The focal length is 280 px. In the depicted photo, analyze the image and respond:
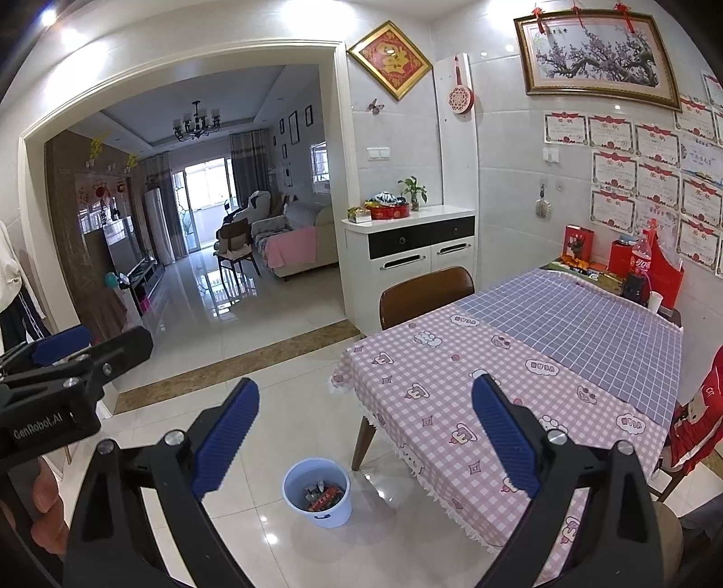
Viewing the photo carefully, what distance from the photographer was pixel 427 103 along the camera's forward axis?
163.0 centimetres

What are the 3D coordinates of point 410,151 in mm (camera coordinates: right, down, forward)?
(328, -1053, 1735)

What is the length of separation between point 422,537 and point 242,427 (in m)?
1.111

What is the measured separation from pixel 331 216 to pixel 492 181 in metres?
2.029

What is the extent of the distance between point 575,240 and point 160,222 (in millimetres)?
6558

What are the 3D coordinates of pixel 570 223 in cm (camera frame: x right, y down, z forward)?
(114.3, -43.6, 118.9)

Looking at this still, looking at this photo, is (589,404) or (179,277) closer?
(589,404)

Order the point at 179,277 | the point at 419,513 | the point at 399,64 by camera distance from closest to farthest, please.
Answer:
the point at 419,513, the point at 399,64, the point at 179,277

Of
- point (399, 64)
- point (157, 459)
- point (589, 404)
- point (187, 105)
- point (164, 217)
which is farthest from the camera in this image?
point (164, 217)

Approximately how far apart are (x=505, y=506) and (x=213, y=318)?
2863 mm

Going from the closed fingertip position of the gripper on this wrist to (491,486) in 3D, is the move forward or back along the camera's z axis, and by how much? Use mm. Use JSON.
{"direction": "forward", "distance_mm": 225}

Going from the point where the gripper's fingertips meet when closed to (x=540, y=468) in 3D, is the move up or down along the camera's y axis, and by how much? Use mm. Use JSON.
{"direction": "down", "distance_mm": 18}

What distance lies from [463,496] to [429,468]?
0.315ft

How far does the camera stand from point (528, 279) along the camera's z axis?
105.0cm

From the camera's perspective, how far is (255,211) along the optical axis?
5149 mm

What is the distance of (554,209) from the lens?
4.117 feet

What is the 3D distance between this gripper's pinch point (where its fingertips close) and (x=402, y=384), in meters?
0.515

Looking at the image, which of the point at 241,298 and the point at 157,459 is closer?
the point at 157,459

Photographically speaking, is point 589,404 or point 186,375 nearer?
point 589,404

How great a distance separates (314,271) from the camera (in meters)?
3.493

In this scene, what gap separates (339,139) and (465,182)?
93.1 cm

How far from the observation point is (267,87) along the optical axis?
9.343 ft

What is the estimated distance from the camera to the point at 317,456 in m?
1.168

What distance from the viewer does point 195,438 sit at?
7.6cm

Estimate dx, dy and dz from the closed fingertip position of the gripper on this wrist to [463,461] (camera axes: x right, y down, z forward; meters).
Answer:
(0.175, 0.246, 0.284)

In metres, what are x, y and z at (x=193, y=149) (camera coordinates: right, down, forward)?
(-3.777, -3.361, 4.603)

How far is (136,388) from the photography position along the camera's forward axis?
157.2cm
